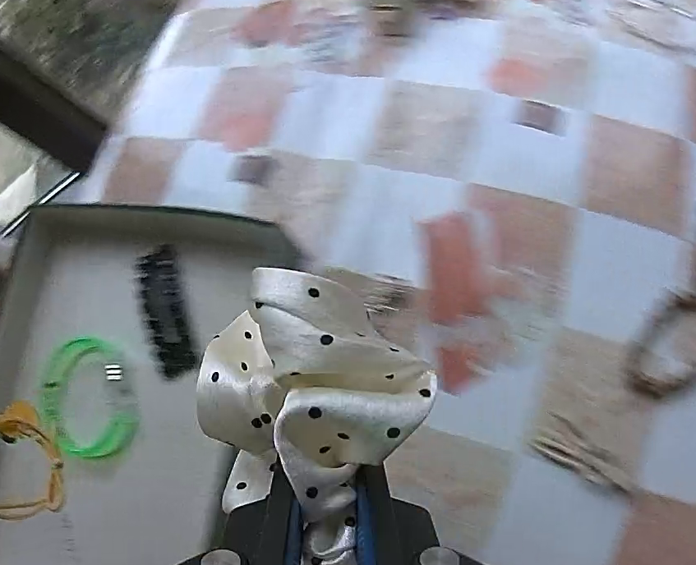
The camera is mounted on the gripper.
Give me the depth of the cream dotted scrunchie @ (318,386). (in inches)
4.3 inches
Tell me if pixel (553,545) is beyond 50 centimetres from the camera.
No
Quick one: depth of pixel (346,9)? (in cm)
34.2 centimetres
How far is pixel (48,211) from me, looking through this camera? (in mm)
317 millimetres
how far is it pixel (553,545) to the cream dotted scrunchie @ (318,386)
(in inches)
7.0 inches
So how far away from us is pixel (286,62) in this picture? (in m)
0.339 metres
